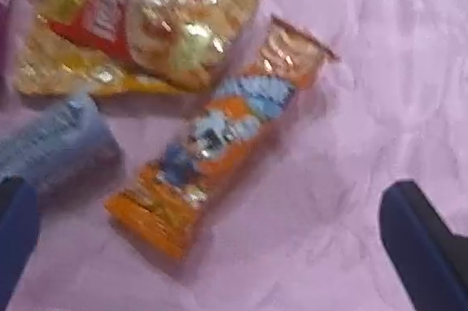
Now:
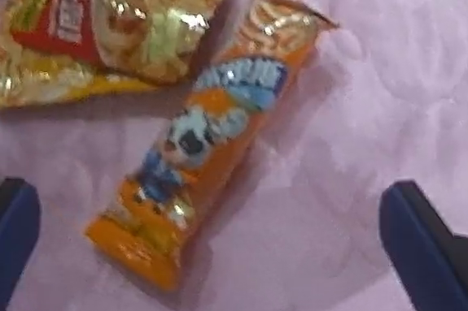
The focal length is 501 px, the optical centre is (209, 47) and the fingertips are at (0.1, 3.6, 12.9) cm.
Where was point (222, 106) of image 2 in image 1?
[239, 113]
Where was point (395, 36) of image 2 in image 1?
[382, 73]
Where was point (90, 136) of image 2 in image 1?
[115, 125]
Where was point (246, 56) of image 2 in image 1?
[263, 74]
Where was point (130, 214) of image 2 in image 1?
[148, 194]
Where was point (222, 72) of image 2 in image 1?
[241, 85]
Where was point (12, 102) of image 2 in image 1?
[46, 90]
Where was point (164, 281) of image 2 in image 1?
[171, 254]
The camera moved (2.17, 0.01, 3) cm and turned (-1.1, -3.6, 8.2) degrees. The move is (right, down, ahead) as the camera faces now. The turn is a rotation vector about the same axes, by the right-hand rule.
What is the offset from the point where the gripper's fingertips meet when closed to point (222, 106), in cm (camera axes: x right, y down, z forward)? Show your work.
Same point in image 1: (239, 113)
Lens distortion: small
With the camera's turn undone = (239, 113) rotated by (1.1, 3.6, -8.2) degrees = (279, 96)
Parallax in x = 279 - 222 = 57 px
Pixels from centre = 279 - 209 = 70 px
Depth = (focal length × move right - pixels from centre × move ahead) / parallax = (501 × 2.17 - 70 × 3) / 57 = (1087.17 - 210) / 57 = 877.17 / 57 = 15.4 cm
Right of the camera = (x - centre x) × depth / focal length = (222 - 209) × 15.4 / 501 = 0.4 cm
Down from the camera = (y - centre y) × depth / focal length = (106 - 47) × 15.4 / 501 = 1.8 cm
From the fingertips = (right, down, depth) - fingertips = (0.4, 1.8, 15.4) - (0.1, 3.6, 12.9) = (0.3, -1.8, 2.5) cm
Is that point where the fingertips would close? no
